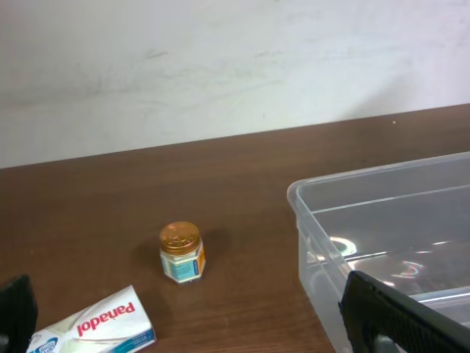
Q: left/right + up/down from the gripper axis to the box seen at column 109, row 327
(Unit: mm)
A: left by 66 millimetres, then down by 152 millimetres
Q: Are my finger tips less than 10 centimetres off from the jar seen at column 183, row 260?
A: no
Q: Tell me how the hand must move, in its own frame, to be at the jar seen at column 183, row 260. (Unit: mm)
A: left by 7 millimetres, then down by 135 millimetres, then forward by 170 millimetres
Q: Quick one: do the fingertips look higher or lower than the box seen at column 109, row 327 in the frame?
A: higher
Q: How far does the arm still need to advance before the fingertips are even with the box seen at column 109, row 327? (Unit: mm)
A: 107 millimetres
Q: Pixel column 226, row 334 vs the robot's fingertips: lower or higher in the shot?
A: lower
